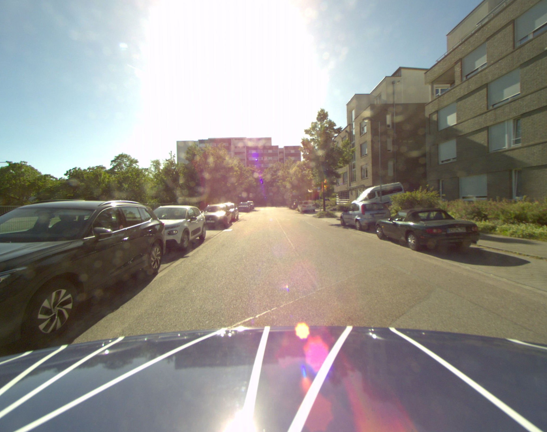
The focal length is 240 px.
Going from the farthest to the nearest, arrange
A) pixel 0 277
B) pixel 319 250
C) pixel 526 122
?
pixel 526 122, pixel 319 250, pixel 0 277

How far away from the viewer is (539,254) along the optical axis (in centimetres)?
671

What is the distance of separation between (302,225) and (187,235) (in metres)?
9.17

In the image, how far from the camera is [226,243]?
33.7 feet

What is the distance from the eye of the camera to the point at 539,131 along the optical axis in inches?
522

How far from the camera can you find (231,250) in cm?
862

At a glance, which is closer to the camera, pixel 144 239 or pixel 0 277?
pixel 0 277

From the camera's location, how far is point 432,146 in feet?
71.0

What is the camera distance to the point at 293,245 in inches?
365

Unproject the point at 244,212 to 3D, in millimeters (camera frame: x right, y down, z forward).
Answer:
(-4176, -517, 34167)

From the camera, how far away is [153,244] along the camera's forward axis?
5304mm

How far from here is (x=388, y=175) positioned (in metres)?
29.2

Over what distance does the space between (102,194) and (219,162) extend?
105 ft

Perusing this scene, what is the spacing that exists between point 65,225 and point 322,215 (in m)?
20.3

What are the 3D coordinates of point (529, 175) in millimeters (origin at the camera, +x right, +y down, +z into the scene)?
(14306, -2304, 13892)

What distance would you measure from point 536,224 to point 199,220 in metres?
13.1

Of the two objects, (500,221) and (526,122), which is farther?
(526,122)

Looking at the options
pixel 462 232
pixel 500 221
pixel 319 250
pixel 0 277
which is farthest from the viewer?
pixel 500 221

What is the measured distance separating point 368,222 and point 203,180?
66.7 feet

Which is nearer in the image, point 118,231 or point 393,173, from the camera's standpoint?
point 118,231

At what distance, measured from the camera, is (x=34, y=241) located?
4.19m

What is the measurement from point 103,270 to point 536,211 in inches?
562

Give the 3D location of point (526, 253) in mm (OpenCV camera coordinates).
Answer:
(6852, 1007, 6836)
